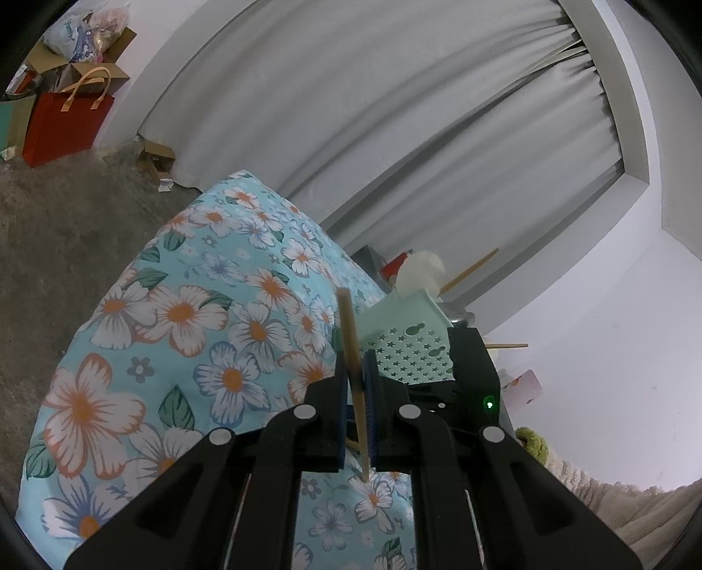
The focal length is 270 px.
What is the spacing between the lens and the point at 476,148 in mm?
1054

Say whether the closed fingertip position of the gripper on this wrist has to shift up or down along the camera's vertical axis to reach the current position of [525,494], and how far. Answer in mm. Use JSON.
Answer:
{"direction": "down", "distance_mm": 17}

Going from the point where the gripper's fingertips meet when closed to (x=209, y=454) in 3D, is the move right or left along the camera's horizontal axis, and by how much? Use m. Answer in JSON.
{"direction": "left", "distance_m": 0.038}

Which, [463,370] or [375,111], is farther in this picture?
[375,111]

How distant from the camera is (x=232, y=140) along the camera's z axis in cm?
94.7

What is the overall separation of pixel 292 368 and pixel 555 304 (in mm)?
1722

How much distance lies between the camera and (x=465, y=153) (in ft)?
3.423

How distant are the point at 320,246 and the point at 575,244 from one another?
169.2 centimetres

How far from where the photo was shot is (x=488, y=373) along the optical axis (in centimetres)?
15.1

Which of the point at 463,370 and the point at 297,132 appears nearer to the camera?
the point at 463,370

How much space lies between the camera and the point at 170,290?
0.177 m

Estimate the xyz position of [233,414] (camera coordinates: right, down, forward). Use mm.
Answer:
(-83, 84, 164)

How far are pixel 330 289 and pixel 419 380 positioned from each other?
7.67 inches

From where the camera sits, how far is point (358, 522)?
0.176m

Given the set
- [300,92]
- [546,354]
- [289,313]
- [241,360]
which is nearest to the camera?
[241,360]

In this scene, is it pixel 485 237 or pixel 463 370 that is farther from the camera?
pixel 485 237

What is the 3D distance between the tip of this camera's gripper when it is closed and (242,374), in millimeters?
109

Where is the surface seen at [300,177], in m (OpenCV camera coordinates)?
(-0.222, -0.514, 1.087)

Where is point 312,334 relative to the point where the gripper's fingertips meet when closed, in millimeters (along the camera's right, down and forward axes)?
(-42, 7, 157)

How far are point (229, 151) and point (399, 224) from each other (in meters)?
0.880

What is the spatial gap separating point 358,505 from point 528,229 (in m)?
1.730

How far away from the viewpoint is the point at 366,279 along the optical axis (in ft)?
1.889

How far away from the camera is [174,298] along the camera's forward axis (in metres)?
0.176

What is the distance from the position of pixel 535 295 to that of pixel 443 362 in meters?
1.313

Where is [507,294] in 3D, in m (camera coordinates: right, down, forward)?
(0.933, -0.007, 1.419)

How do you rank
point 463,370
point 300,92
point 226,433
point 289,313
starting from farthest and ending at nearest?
point 300,92
point 289,313
point 463,370
point 226,433

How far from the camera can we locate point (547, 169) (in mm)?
1140
